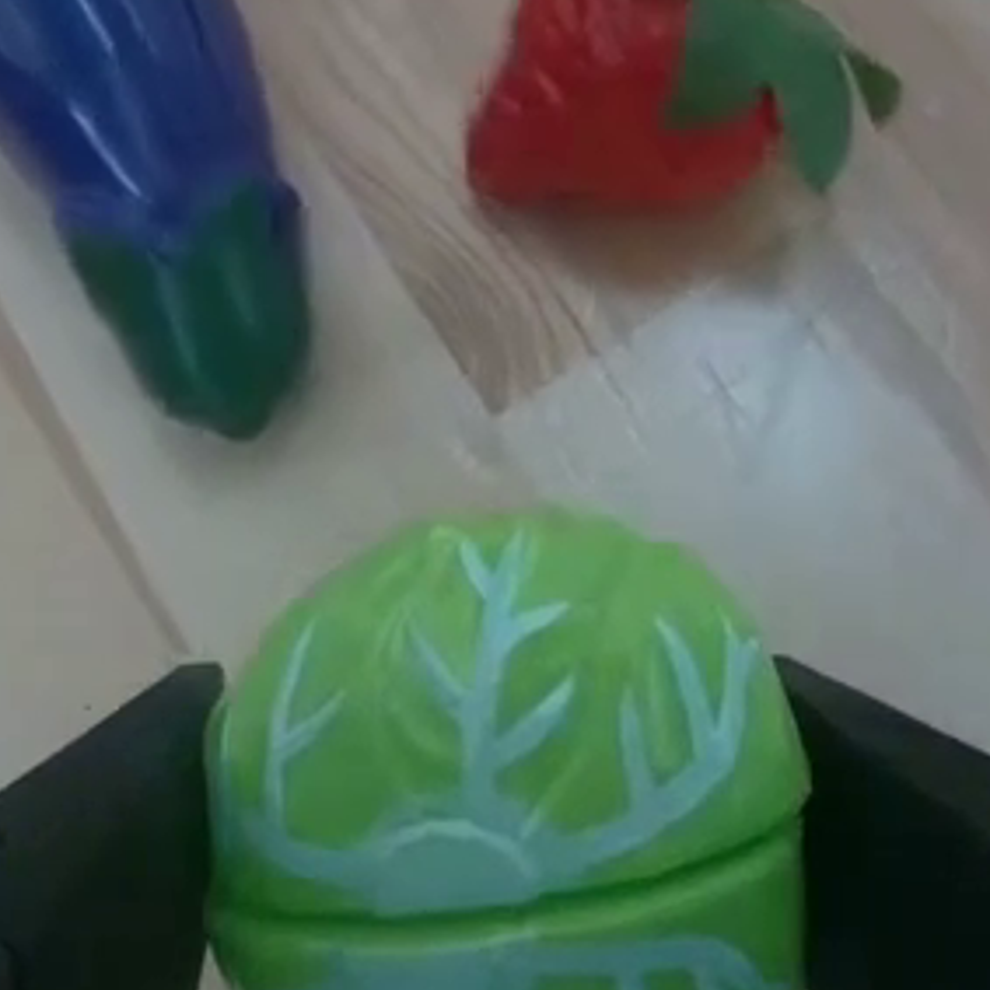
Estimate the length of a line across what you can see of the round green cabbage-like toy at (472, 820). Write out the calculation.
Actual size ≈ 4.4 cm
Endpoints: (215, 820), (799, 820)
Apparent size = 799 − 215 = 584 px
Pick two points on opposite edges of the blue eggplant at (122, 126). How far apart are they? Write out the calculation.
Actual size ≈ 2.7 cm
Endpoints: (40, 181), (247, 43)
Apparent size = √((247 − 40)² + (181 − 43)²) = 249 px
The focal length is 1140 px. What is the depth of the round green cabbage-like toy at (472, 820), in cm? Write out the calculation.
Distance = focal length × actual size ÷ apparent size = 1140 × 4.4 ÷ 584 = 8.6 cm
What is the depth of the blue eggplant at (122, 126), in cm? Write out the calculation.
Distance = focal length × actual size ÷ apparent size = 1140 × 2.7 ÷ 249 = 12.4 cm
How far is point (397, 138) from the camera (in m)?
0.139
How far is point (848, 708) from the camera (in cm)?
9.1
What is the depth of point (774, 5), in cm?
11.0
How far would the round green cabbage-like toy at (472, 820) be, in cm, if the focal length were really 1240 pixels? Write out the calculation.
Distance = focal length × actual size ÷ apparent size = 1240 × 4.4 ÷ 584 = 9.3 cm
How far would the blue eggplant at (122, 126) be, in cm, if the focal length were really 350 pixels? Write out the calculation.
Distance = focal length × actual size ÷ apparent size = 350 × 2.7 ÷ 249 = 3.8 cm
